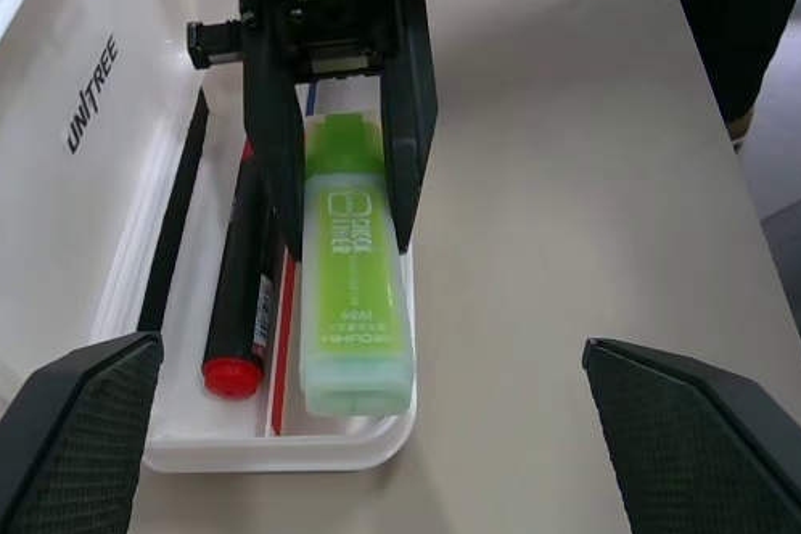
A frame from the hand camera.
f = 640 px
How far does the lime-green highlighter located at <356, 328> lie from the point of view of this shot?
The lime-green highlighter located at <356, 328> sits about 142 millimetres away.
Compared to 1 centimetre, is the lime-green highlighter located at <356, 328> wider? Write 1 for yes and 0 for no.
1
